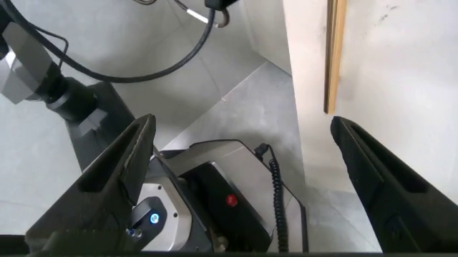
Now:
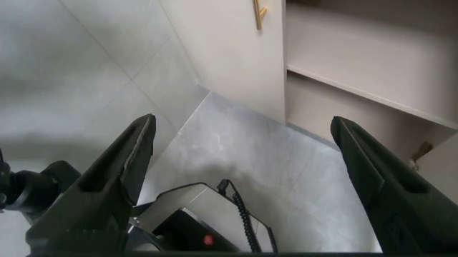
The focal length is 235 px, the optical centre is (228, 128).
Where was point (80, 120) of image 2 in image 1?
[125, 56]
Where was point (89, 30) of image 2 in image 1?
out of view
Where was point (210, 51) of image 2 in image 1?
out of view
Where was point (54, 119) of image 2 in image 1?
[100, 49]
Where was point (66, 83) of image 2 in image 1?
[115, 12]
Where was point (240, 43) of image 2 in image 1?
out of view
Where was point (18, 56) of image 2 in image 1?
out of view
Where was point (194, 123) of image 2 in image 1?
[241, 91]
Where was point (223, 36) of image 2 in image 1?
out of view
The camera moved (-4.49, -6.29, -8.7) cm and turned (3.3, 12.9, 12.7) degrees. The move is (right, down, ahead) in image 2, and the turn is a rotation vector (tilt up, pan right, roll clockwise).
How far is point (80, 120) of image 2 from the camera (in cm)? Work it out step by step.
In image 1: (125, 56)
Lens distortion: small
With the camera's turn undone = (125, 56) rotated by (-3.3, -12.9, -12.7) degrees = (42, 95)
Shift in x = 42 − 80 = -38 px
Pixels from centre = 42 − 228 = -186 px
Depth = (focal length × move right − pixels from centre × move ahead) / shift = (235 × (-4.49) − (-186) × (-8.7)) / (-38) = (-1055.15 − 1618.2) / (-38) = -2673.35 / (-38) = 70.4 cm
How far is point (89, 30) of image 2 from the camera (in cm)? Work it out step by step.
In image 1: out of view, so can't triangulate
Depth ≈ 58.9 cm
